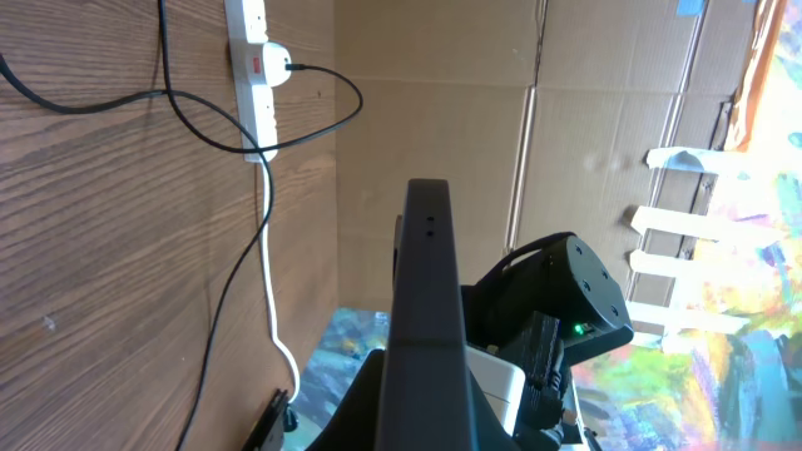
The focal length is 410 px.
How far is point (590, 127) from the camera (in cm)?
88.8
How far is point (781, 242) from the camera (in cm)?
91.0
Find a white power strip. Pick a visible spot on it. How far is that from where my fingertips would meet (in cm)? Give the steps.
Where the fingertips would meet: at (397, 370), depth ≈ 9.5 cm
White power strip: at (260, 57), depth ≈ 47.9 cm
Ahead = object depth - fingertip depth = 47.9 - 9.5 = 38.4 cm
Right of the fingertips ≈ -16.7 cm
Down from the fingertips ≈ -23.4 cm
Total distance = √(ahead² + right² + down²) = √(38.4² + (-16.7)² + (-23.4)²) = 48.0 cm
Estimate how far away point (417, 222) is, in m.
0.11
